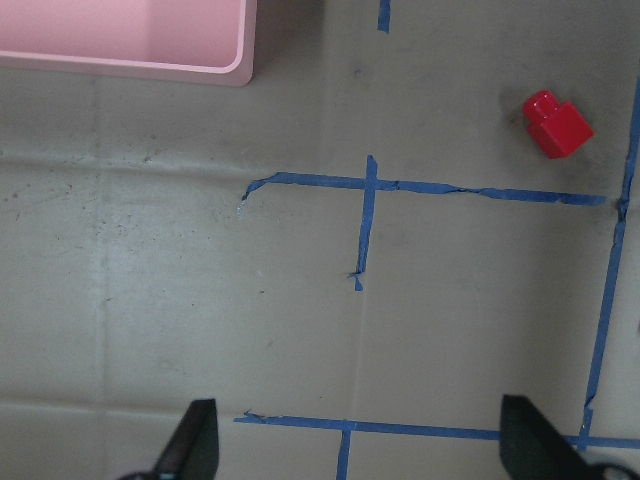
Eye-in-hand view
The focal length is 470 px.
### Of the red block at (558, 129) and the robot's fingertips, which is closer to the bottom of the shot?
the robot's fingertips

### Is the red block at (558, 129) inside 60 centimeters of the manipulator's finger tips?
yes

